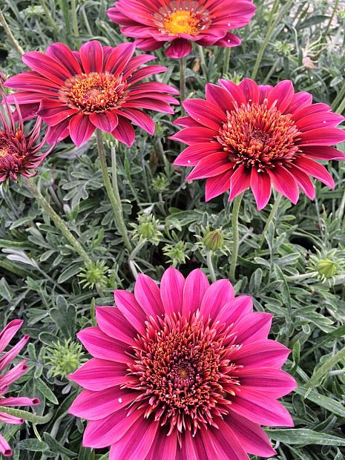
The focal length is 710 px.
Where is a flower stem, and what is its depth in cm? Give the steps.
Position in the image: (112, 191)
Edge pixels: (97, 128), (130, 251)
Size in the image = √((130 − 97)² + (251 − 128)²) = 127 px
Actual size ≈ 6.1 cm
Distance = focal length × actual size / size in the image = 710 × 6.1 / 127 = 34.1 cm
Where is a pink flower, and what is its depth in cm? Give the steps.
Position in the image: (91, 91)
Edge pixels: (5, 84), (177, 102)
Size in the image = √((177 − 5)² + (102 − 84)²) = 173 px
Actual size ≈ 7.9 cm
Distance = focal length × actual size / size in the image = 710 × 7.9 / 173 = 32.4 cm
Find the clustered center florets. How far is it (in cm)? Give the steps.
Position in the image: (182, 372)
Edge pixels: (170, 316), (195, 432)
Size in the image = √((195 − 170)² + (432 − 316)²) = 119 px
Actual size ≈ 4.5 cm
Distance = focal length × actual size / size in the image = 710 × 4.5 / 119 = 26.8 cm
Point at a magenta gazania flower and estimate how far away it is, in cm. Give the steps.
Position in the image: (180, 372)
Edge pixels: (73, 372), (291, 377)
Size in the image = √((291 − 73)² + (377 − 372)²) = 218 px
Actual size ≈ 8.1 cm
Distance = focal length × actual size / size in the image = 710 × 8.1 / 218 = 26.4 cm
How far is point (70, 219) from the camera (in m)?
0.38
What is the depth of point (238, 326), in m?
0.27
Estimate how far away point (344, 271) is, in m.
0.33
